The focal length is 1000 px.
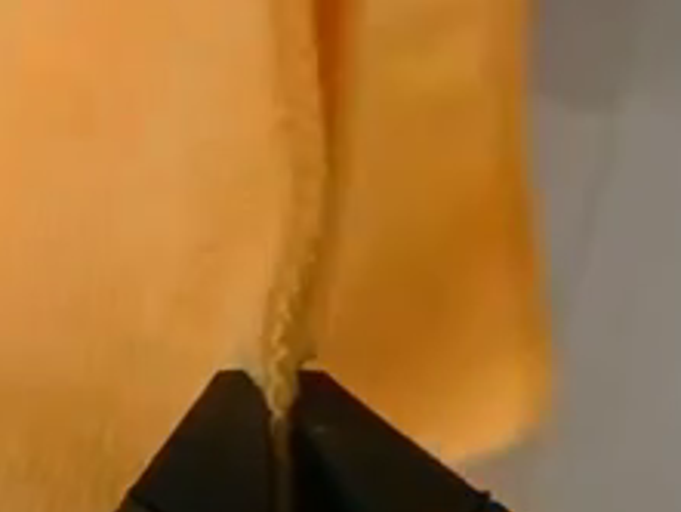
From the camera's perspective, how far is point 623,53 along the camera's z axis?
0.209 meters

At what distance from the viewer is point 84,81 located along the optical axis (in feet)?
0.576

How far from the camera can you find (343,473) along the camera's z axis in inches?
3.19

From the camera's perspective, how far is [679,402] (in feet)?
0.649

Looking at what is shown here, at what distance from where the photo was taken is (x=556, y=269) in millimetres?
201

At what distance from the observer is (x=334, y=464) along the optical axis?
83mm

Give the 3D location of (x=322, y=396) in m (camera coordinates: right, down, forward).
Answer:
(-0.002, 0.014, 0.099)

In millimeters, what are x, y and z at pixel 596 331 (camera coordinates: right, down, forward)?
(47, 14, 199)

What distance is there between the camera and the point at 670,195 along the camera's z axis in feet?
0.670

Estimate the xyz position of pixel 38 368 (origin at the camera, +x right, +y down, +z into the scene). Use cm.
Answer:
(-5.4, 2.0, 17.3)

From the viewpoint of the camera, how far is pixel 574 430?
19.6 cm

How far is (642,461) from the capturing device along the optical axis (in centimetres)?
19.6
